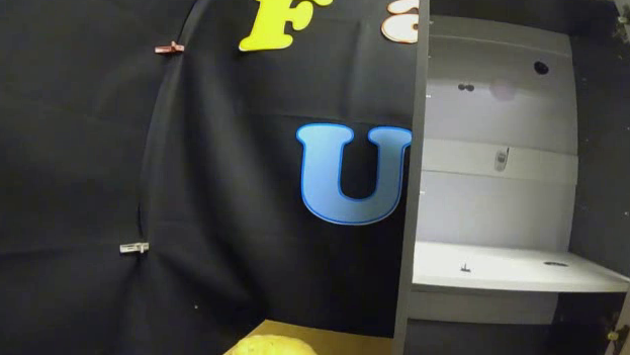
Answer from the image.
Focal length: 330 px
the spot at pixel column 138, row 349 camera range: 816 mm
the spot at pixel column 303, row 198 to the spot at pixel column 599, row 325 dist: 814 mm
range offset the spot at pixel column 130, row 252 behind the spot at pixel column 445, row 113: 204 mm
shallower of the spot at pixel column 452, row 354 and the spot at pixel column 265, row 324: the spot at pixel column 452, row 354
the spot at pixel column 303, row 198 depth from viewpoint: 930 mm
